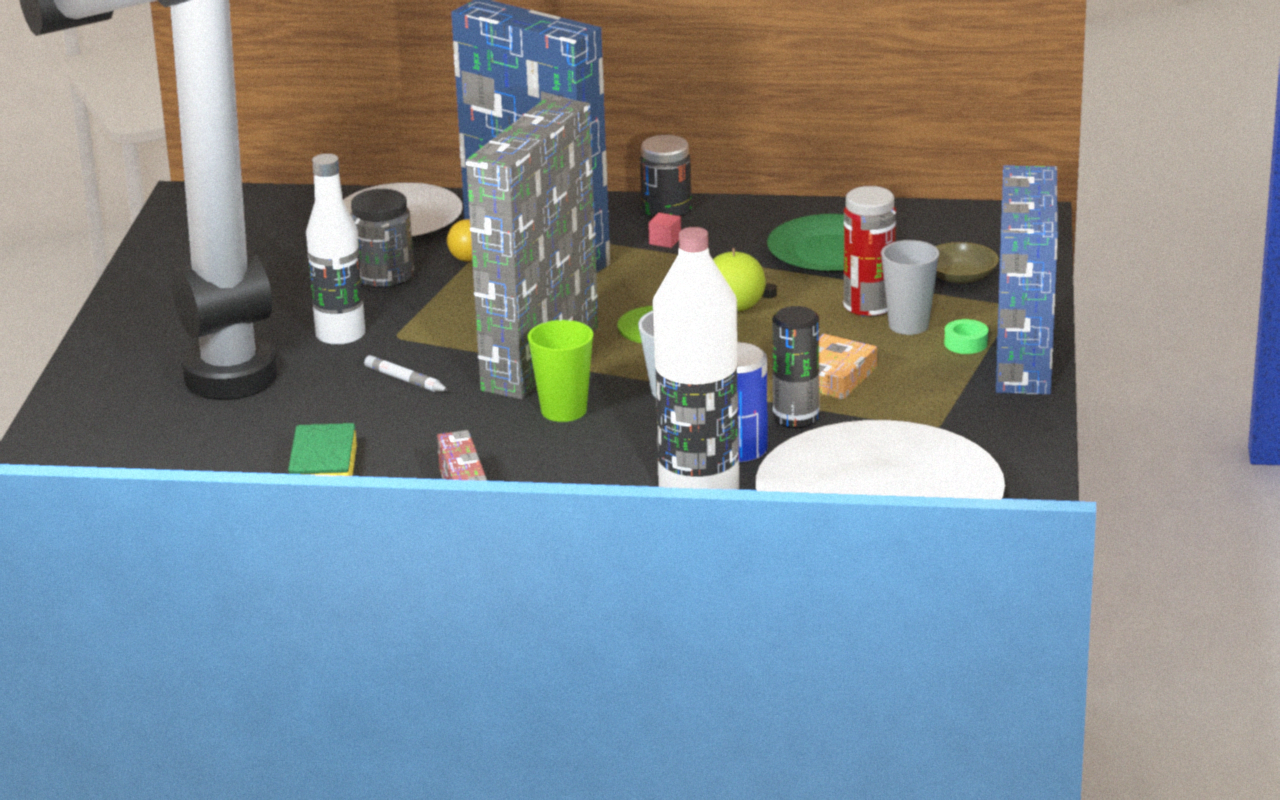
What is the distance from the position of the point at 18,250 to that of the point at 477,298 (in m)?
2.62

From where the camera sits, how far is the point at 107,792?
10.909 feet

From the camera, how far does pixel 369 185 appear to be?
398.2 centimetres

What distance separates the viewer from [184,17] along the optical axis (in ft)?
10.61

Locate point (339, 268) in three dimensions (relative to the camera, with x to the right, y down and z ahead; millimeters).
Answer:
(-359, -157, 3538)

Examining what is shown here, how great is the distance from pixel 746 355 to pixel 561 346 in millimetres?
255

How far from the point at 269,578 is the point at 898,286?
2.817ft

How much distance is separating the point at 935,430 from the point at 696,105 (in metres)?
0.82

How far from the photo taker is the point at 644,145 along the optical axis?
3838 mm

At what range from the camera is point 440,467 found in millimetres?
3303

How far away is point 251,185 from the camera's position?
399.3 cm

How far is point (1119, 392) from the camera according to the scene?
518.4 cm

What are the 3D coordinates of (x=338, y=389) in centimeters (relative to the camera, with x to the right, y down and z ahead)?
(-35.4, -1.2, 348.5)

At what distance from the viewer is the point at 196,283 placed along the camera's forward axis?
3.41m

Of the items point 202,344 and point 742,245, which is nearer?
point 202,344

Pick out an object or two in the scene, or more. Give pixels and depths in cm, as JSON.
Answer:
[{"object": "jar", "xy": [383, 237], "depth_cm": 367.3}, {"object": "bottle", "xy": [334, 259], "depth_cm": 353.1}]

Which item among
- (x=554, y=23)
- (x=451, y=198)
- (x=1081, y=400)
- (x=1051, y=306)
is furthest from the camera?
(x=1081, y=400)

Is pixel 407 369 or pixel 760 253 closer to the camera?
pixel 407 369
